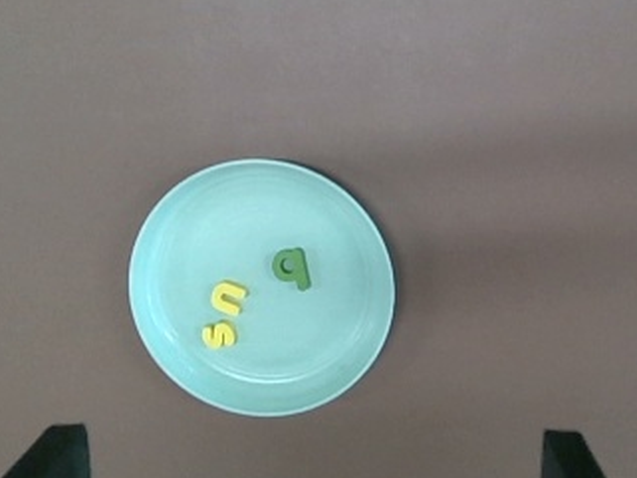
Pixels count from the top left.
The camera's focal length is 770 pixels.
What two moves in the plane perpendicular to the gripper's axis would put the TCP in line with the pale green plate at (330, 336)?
1.9 centimetres left, 11.6 centimetres down.
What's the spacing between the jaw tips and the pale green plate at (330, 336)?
43.0 centimetres.
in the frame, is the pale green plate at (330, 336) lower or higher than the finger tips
Higher.
